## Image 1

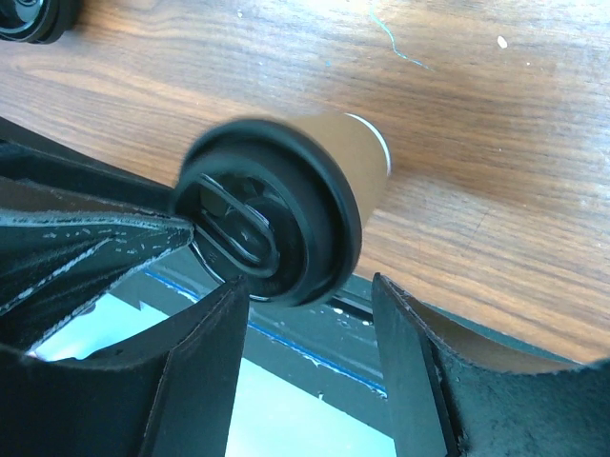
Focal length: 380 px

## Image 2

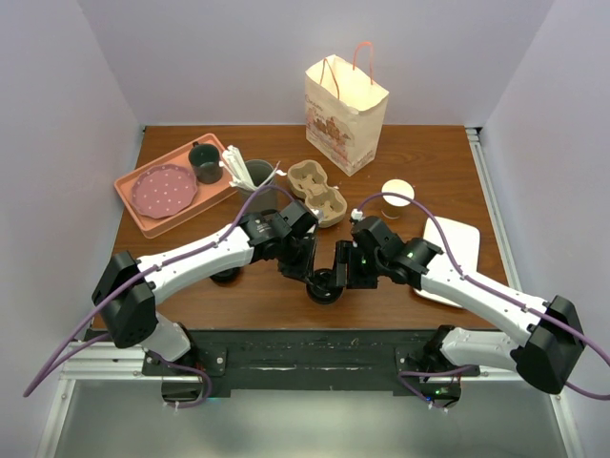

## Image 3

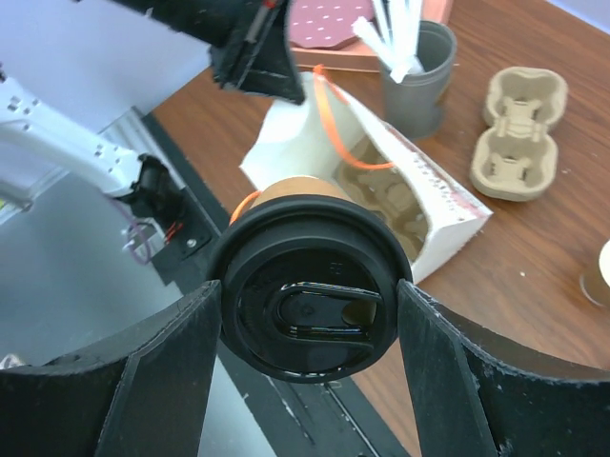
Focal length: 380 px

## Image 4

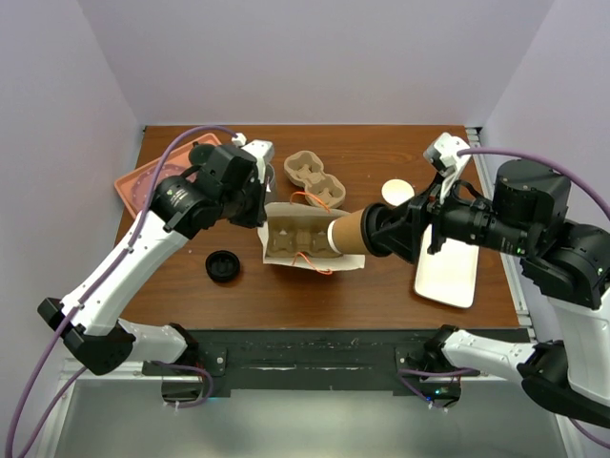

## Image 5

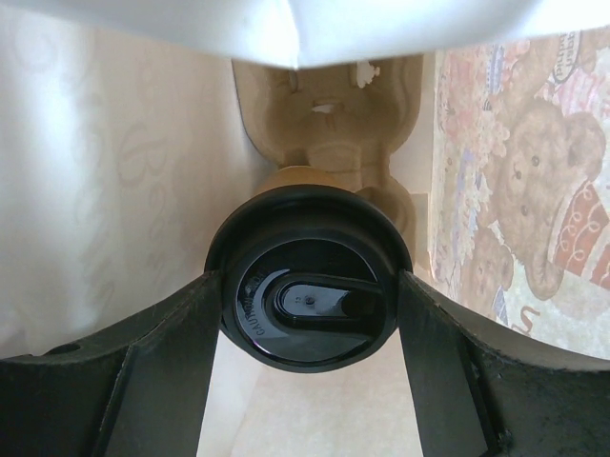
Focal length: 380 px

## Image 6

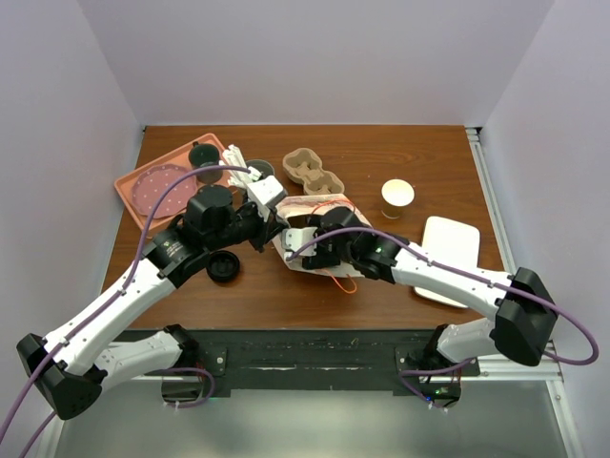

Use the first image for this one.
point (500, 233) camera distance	213mm
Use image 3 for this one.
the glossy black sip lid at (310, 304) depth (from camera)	147mm
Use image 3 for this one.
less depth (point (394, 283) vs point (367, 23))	point (394, 283)
